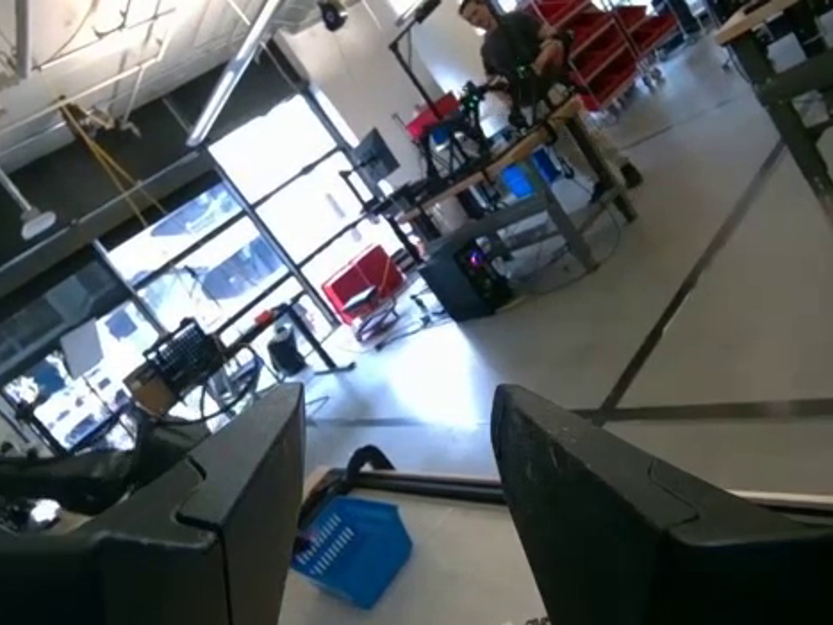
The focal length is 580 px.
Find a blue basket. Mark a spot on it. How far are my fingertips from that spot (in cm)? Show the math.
Where the fingertips would meet: at (416, 417), depth ≈ 10.9 cm
Blue basket: at (375, 550), depth ≈ 64.0 cm
Forward = object depth - fingertip depth = 64.0 - 10.9 = 53.1 cm
Right of the fingertips ≈ 0.6 cm
Down from the fingertips ≈ 23.8 cm
Straight-line distance = sqrt(forward^2 + right^2 + down^2) = sqrt(53.1^2 + 0.6^2 + 23.8^2) = 58.2 cm
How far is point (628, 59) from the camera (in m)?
3.703
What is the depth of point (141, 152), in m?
4.624
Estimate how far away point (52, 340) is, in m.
4.241
